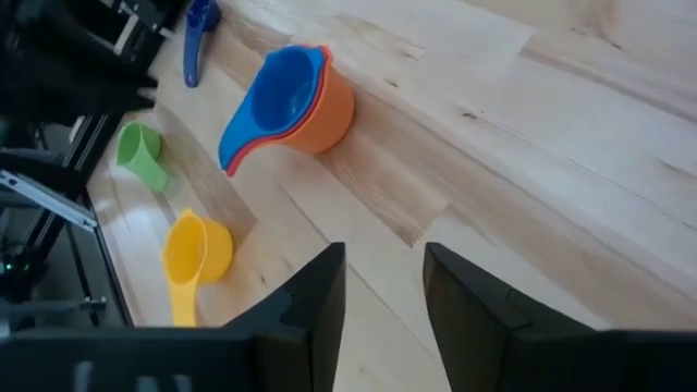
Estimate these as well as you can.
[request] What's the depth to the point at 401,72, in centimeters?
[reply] 29.6 cm from the camera.
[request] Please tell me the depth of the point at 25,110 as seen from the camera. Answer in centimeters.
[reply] I'd say 23.0 cm.
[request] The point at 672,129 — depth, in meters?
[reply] 0.188 m, roughly.
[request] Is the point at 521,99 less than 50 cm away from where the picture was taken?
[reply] yes
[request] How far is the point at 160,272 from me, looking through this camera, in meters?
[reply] Around 0.434 m.
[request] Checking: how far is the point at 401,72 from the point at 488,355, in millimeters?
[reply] The distance is about 268 mm.
